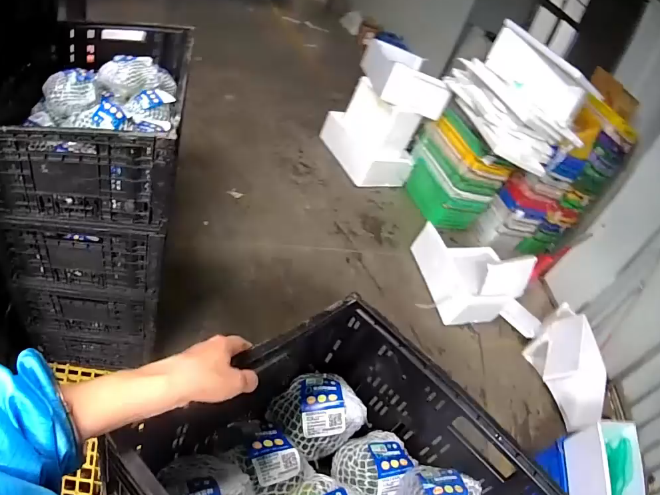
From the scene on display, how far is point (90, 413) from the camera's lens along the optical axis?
0.245 m

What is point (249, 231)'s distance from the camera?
2215mm

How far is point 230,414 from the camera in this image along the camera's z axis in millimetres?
529

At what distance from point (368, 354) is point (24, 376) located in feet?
1.545

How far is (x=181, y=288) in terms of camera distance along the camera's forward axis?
1.978 meters

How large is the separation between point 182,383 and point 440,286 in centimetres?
219.6

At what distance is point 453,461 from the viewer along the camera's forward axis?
539mm

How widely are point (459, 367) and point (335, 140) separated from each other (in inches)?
77.81

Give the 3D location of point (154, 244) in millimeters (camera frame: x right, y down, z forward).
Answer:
(-360, -9, 793)

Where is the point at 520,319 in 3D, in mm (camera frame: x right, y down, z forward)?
(1342, 445, 2585)

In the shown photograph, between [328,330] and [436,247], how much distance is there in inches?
72.94

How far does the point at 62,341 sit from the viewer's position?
3.444 ft

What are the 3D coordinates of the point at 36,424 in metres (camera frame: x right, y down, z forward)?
(-0.184, 0.115, 0.196)

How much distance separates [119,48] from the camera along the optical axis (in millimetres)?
999

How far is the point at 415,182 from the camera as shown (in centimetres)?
309.2

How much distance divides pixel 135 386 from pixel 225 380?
0.080 m

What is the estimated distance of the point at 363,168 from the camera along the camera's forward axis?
295.0 cm
